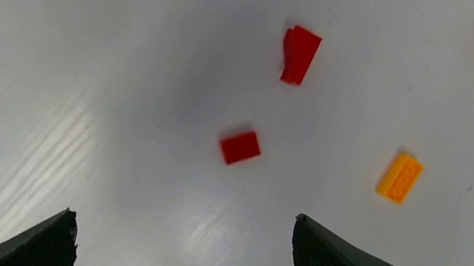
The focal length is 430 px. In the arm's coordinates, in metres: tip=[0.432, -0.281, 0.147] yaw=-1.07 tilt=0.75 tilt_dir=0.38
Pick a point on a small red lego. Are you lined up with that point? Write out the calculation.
Small red lego: pixel (240, 147)
Going straight down, the gripper lands at: (170, 170)
Gap right in the image ~ 0.044 m
Gap up in the image ~ 0.016 m
Image right, in the arm's axes = (cos(yaw), sin(yaw)) = (cos(-1.07), sin(-1.07)) = (0.480, -0.877)
Image up, in the arm's axes = (-sin(yaw), cos(yaw)) = (0.877, 0.480)
Move = gap right * image right + gap up * image up = 0.044 * (0.480, -0.877) + 0.016 * (0.877, 0.480) = (0.035, -0.031) m
Target = tip + move = (0.432, -0.281) + (0.035, -0.031) = (0.467, -0.312) m
Distance to move = sqrt(0.035**2 + (-0.031)**2) = 0.047 m
Lined up (within 0.02 m)? 0.047 >= 0.02, so no
